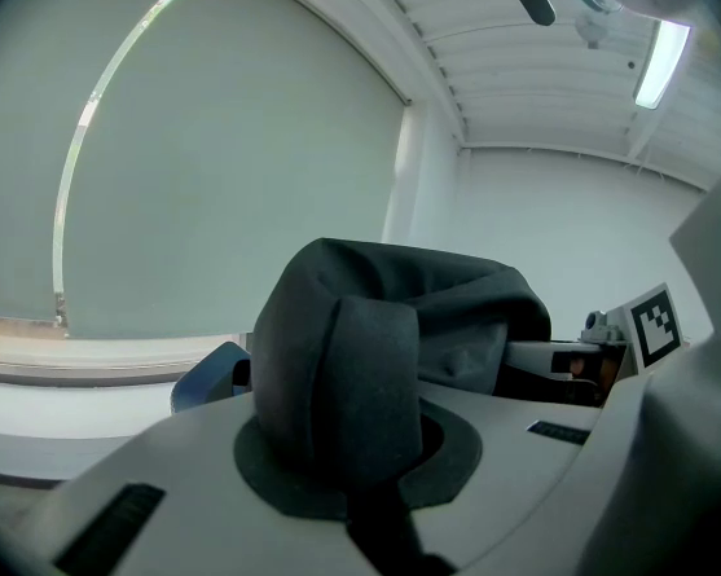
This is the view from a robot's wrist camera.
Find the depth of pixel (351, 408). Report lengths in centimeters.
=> 7 cm.
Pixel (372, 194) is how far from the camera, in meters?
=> 1.21 m.
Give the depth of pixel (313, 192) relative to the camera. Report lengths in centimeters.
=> 89 cm.
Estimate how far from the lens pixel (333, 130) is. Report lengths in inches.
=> 33 in.
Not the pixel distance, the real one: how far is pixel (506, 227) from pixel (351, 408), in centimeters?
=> 235 cm.
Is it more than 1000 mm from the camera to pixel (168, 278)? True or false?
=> False.
